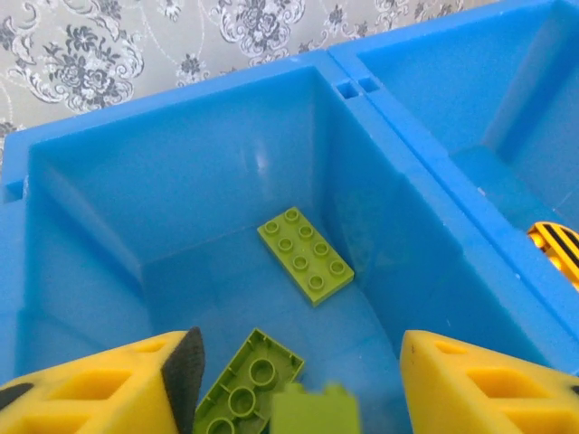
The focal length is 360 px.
[request] Would shoving the blue bin located at (139, 199) rightward bring it closer to the middle of the picture?
[reply] yes
[request] Turning the camera which way, right or left, would fail to move the blue bin located at (139, 199) toward the centre of the frame?
[reply] right
